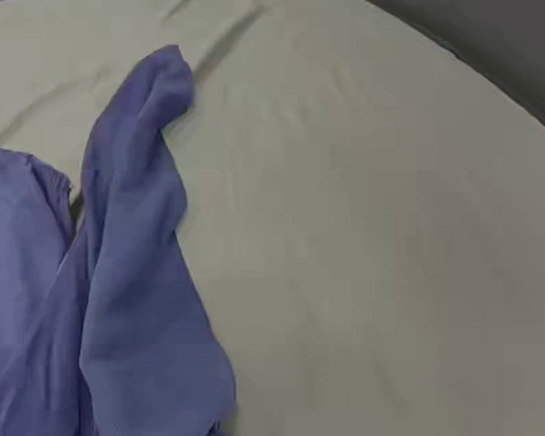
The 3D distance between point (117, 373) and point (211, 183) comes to 153 mm.
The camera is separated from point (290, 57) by 490 mm.
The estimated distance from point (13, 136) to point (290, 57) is 346 mm.
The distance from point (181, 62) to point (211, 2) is 382 mm.
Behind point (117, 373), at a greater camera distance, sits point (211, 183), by 108 mm.
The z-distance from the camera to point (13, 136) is 307 mm.
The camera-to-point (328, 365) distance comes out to 192 mm.
